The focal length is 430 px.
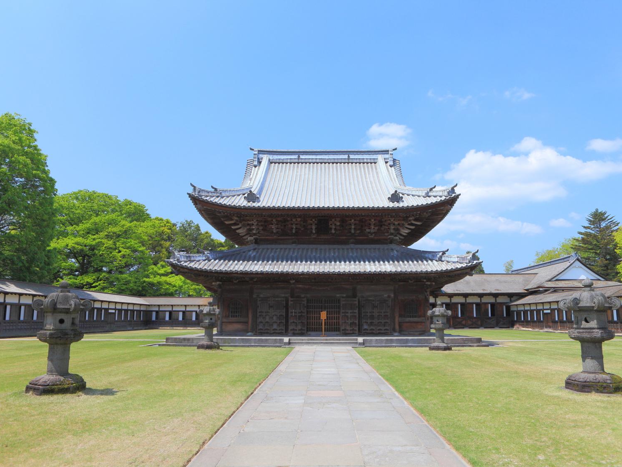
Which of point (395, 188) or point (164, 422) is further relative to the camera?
point (395, 188)

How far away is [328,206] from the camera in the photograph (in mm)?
26443

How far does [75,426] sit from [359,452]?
452 cm

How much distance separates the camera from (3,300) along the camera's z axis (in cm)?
3114

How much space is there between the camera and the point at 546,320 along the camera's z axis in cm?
4320

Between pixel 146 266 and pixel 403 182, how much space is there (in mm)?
36952

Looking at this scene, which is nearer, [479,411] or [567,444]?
[567,444]

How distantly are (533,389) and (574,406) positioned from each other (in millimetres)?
1681

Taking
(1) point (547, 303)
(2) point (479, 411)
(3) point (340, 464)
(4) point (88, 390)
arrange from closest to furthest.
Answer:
1. (3) point (340, 464)
2. (2) point (479, 411)
3. (4) point (88, 390)
4. (1) point (547, 303)

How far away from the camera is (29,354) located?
18070mm

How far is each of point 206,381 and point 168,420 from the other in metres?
3.88

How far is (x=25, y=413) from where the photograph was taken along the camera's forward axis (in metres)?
7.54

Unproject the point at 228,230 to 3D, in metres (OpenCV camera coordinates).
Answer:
(-5.85, -0.24, 30.16)

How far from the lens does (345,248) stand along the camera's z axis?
27243 millimetres

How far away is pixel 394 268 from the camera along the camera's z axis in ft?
79.7

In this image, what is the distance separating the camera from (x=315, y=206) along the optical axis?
2631 cm

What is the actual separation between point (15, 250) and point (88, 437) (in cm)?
3829

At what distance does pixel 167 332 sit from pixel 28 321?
41.1ft

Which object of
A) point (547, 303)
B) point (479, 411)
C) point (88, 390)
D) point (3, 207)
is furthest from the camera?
point (547, 303)

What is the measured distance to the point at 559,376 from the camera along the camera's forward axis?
11644 millimetres

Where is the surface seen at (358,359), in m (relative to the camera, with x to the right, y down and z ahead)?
(1.84, 4.87, 16.50)

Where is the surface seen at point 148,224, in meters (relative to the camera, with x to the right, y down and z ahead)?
(-22.21, -1.25, 58.37)

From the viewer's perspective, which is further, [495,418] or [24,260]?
[24,260]
